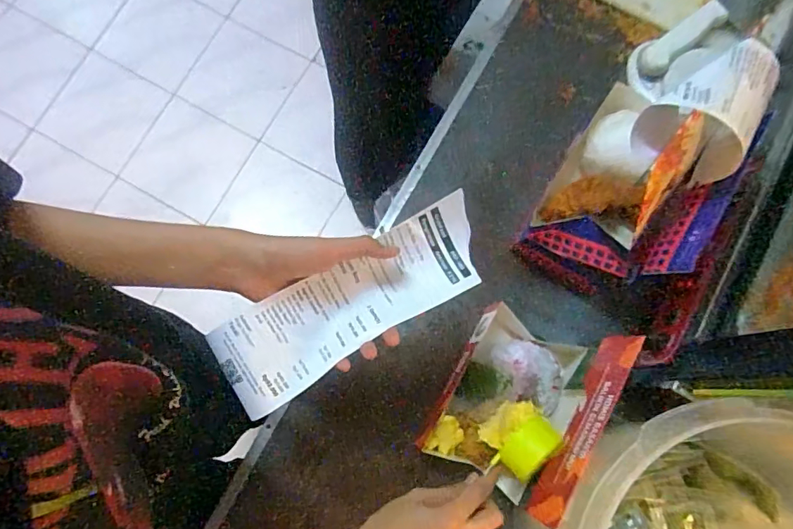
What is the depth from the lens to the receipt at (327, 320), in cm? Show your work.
Opposite edges: (226, 379), (470, 226)
Actual span parallel to the image plane ≈ 23.0 cm
Span in pixels = √((470 − 226)² + (379 − 226)²) = 288 px
Focal length ≈ 490 px
Distance from the camera = focal length × actual span / span in pixels = 490 × 23.0 / 288 = 39.1 cm
